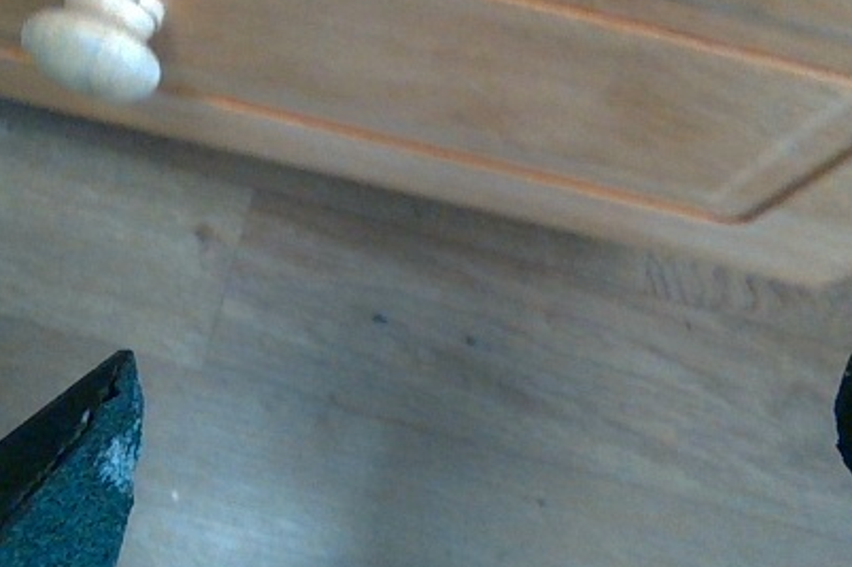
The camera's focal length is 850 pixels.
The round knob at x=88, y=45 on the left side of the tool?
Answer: Yes.
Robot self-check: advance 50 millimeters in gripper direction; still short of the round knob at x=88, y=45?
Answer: Yes.
